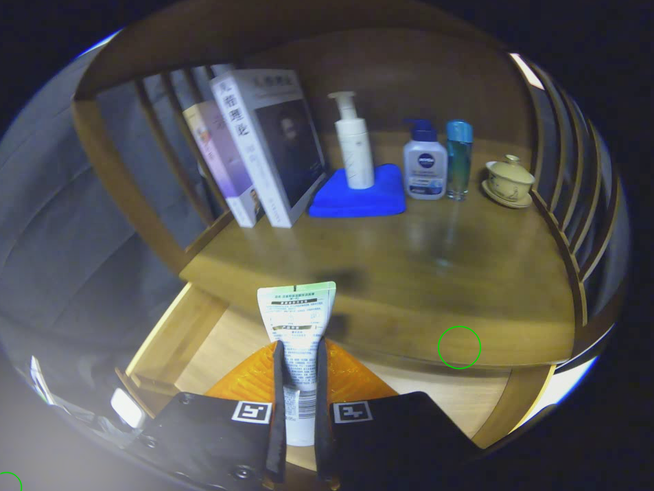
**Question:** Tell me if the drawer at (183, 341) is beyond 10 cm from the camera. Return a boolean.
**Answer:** true

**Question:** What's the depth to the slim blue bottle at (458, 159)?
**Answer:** The depth of the slim blue bottle at (458, 159) is 25.2 cm.

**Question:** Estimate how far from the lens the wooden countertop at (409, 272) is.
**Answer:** The wooden countertop at (409, 272) appears at a camera distance of 22.2 cm.

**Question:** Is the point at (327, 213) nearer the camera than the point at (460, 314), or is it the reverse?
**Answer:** In the comparison between the point at (327, 213) and the point at (460, 314), the closer to the camera is the point at (460, 314).

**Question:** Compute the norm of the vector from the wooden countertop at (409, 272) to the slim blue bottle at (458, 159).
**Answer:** The real-world distance between the wooden countertop at (409, 272) and the slim blue bottle at (458, 159) is approximately 19.8 cm.

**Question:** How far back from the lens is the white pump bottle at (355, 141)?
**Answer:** The camera is separated from the white pump bottle at (355, 141) by 28.8 cm.

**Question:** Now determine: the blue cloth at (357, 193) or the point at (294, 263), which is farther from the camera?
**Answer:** Of the blue cloth at (357, 193) and the point at (294, 263), the one with the larger depth is the blue cloth at (357, 193).

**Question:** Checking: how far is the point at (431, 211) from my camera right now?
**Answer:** The point at (431, 211) appears at a camera distance of 29.5 cm.

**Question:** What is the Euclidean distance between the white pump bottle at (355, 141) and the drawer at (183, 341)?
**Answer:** The drawer at (183, 341) lies at a distance from the white pump bottle at (355, 141) of about 43.4 cm.

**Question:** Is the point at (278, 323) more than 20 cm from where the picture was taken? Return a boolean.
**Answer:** false

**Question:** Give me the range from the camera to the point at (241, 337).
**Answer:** From the viewpoint of this photo, the point at (241, 337) is 31.0 cm away.

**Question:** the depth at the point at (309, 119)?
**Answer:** The camera is separated from the point at (309, 119) by 31.9 cm.

